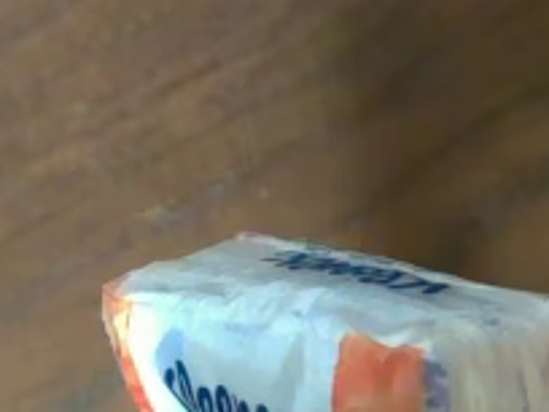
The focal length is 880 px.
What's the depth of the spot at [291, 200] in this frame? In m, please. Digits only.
0.187
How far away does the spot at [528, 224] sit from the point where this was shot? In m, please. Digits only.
0.174
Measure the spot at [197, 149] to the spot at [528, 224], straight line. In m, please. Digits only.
0.072
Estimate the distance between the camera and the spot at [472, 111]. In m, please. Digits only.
0.179
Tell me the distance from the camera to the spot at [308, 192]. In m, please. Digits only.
0.186
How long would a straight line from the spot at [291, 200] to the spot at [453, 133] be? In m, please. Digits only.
0.037
